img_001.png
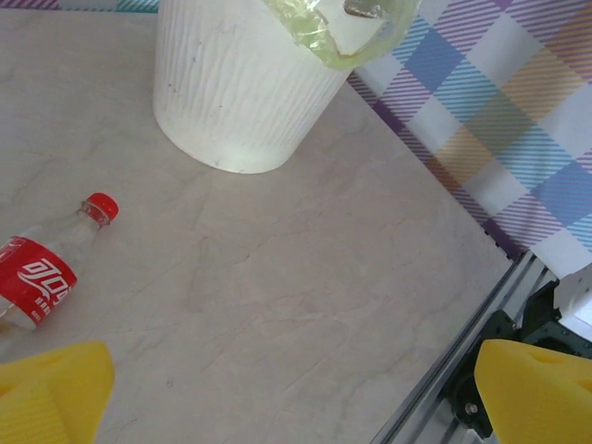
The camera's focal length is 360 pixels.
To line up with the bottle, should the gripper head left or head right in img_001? Left
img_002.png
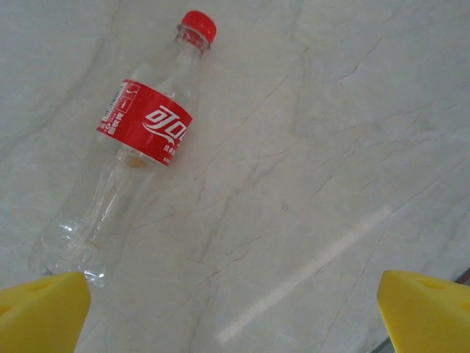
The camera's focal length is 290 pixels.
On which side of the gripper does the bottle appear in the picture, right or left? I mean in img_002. Left
